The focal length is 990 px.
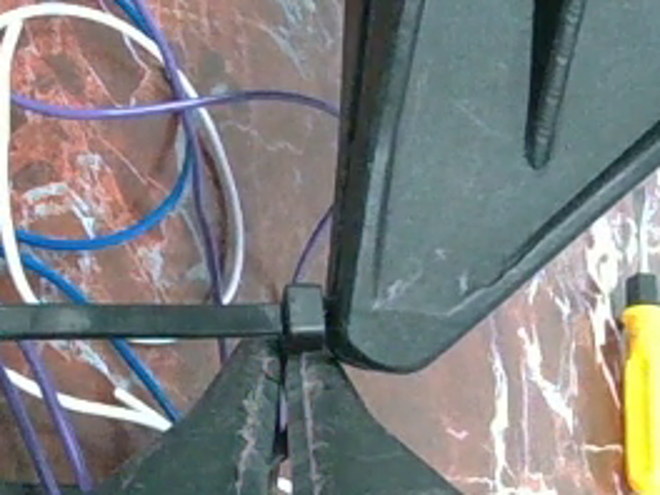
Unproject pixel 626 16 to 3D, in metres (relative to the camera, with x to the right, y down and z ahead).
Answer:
(0.040, -0.031, 0.133)

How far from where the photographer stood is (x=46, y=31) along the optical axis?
0.622 ft

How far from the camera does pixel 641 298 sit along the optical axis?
1.276 feet

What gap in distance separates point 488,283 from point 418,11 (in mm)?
36

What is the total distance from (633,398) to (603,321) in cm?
3.2

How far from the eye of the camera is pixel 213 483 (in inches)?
3.42

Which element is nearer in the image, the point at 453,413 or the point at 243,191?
the point at 243,191

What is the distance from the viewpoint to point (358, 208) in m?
0.128

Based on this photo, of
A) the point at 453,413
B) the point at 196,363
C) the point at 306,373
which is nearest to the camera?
the point at 306,373

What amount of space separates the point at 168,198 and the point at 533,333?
6.53 inches

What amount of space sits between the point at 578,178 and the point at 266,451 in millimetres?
60

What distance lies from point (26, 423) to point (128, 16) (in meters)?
0.092

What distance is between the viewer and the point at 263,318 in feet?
0.441

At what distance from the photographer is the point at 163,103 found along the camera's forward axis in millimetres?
210

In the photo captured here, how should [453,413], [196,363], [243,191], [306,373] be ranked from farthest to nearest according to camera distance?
[453,413] > [243,191] > [196,363] > [306,373]

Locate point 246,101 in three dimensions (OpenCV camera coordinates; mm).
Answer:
(-20, -35, 236)

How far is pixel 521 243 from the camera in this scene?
0.430 ft

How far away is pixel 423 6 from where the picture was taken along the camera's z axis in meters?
0.127

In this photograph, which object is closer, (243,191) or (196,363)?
(196,363)

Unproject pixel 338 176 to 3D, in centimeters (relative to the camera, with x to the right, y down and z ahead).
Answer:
(0.1, -1.0, 13.2)

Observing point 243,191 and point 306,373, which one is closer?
point 306,373

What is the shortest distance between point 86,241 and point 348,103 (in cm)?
7.1

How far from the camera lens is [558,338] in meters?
0.345
